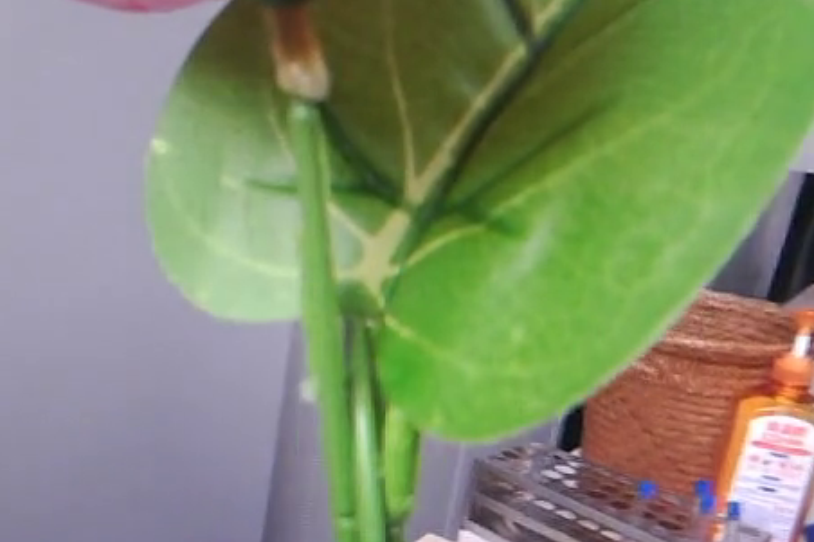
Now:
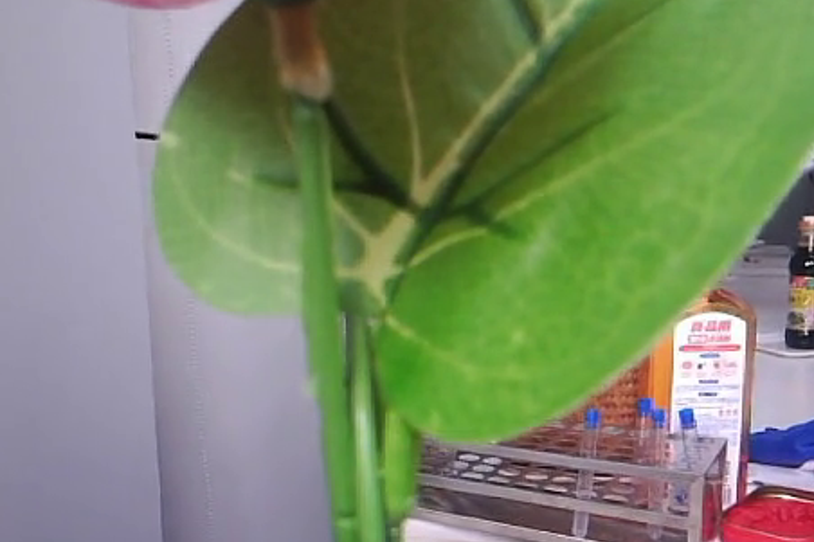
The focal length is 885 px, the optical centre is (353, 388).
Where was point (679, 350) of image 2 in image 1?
[751, 443]
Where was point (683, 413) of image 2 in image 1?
[731, 505]
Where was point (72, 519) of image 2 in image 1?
[190, 461]
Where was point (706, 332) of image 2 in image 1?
[781, 433]
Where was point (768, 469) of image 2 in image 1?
out of view
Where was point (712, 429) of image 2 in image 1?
[763, 521]
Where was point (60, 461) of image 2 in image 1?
[188, 414]
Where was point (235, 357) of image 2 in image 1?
hidden
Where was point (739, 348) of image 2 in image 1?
[809, 454]
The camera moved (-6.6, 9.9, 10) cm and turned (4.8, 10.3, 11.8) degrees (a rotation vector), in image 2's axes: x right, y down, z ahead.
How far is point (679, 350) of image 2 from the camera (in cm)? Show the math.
In image 1: (751, 443)
Lens distortion: small
Corrected for the turn = (751, 443) rotated by (-4.8, -10.3, -11.8) degrees = (585, 449)
Shift in y = 449 - 350 = 99 px
Pixels from centre = 449 - 388 = 61 px
Depth = (focal length × move down - pixels from centre × move ahead) / shift = (885 × 9.9 - 61 × 10) / 99 = (8761.5 - 610) / 99 = 8151.5 / 99 = 82.3 cm
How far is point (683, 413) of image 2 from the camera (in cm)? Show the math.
In image 1: (731, 505)
Lens distortion: small
Corrected for the turn = (731, 505) rotated by (-4.8, -10.3, -11.8) degrees = (581, 511)
Shift in x = 581 - 683 = -102 px
Pixels from centre = 581 - 353 = 228 px
Depth = (focal length × move right - pixels from centre × move ahead) / shift = (885 × (-6.6) - 228 × 10) / (-102) = (-5841 - 2280) / (-102) = -8121 / (-102) = 79.6 cm
